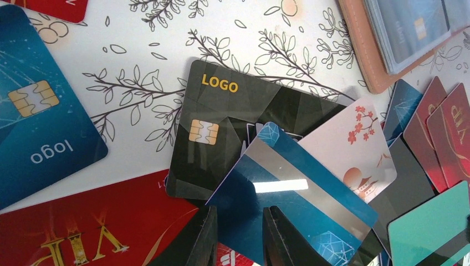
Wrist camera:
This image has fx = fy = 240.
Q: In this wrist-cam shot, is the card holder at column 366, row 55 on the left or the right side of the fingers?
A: Right.
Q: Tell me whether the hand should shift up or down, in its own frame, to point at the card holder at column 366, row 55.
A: Up.
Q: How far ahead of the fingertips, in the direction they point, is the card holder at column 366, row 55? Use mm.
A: Approximately 61 mm.
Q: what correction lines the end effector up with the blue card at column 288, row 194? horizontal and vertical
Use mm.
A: 22 mm to the right, 0 mm up.
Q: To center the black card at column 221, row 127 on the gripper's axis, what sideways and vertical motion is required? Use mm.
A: 8 mm to the left, 31 mm up.
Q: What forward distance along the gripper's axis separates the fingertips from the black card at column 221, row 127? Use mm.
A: Approximately 19 mm.
